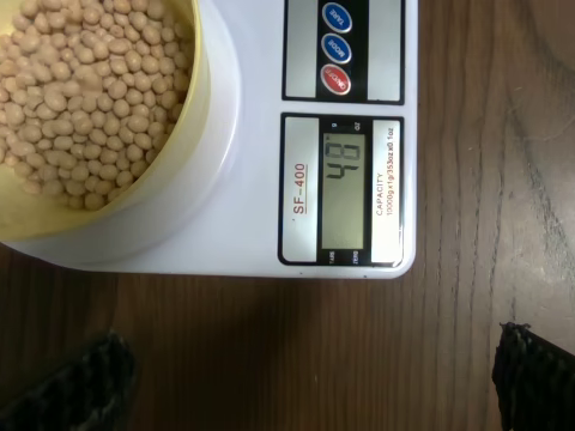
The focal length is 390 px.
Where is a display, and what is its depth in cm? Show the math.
Location: (343, 145)
Edges: (342, 248), (345, 134)
Size in pixels = √((345 - 342)² + (248 - 134)²) = 114 px
Real size ≈ 5.1 cm
Distance = focal length · real size / size in pixels = 390 · 5.1 / 114 = 17.4 cm
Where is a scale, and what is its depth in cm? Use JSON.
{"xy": [286, 202], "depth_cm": 17.4}
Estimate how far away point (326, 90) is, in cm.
17.8
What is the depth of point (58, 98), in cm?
15.2
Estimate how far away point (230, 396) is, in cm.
19.1
